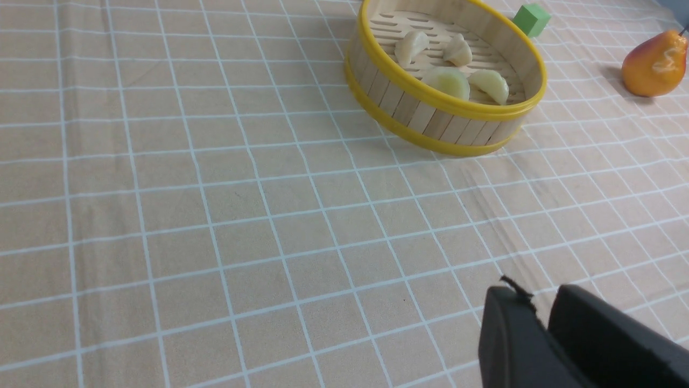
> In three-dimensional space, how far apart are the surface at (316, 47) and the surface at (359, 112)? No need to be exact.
11 centimetres
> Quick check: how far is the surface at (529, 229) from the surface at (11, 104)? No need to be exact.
49 centimetres
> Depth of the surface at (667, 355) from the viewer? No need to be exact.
9 centimetres
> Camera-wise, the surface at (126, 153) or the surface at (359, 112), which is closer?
the surface at (126, 153)
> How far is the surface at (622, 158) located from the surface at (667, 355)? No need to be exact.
65 centimetres
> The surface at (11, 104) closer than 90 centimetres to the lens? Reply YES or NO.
YES
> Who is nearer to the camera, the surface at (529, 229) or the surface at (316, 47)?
the surface at (529, 229)
